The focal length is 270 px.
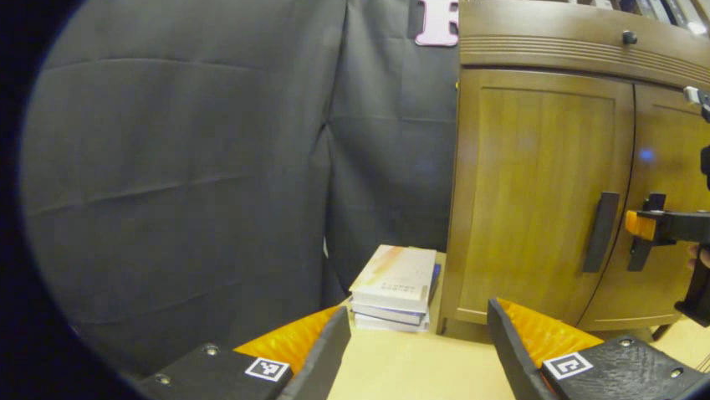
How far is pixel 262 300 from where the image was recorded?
0.87m

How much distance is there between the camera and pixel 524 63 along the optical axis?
0.983 ft

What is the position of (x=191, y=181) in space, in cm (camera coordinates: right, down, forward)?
(-48.5, -4.6, 67.2)

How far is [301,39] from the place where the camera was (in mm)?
828

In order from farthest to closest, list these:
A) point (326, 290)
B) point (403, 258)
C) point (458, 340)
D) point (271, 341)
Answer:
point (326, 290) > point (403, 258) > point (458, 340) > point (271, 341)

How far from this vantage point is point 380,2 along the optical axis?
879 millimetres

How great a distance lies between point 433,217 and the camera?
0.99 meters

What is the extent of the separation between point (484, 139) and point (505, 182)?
0.09 m

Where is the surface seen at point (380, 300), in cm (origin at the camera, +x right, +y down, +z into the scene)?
(4.9, 26.3, 57.8)

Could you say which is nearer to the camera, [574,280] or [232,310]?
[574,280]

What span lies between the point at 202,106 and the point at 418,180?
80.4cm

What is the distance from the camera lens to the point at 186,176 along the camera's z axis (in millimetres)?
658

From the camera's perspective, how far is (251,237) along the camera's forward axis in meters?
0.83

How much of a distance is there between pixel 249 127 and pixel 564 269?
35.87 inches

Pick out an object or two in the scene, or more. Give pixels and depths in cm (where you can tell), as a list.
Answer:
- pale wooden worktop [416, 388]
- brown shoe cabinet [540, 197]: 34.8 cm

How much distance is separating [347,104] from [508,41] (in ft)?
2.53

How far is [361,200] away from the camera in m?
1.09
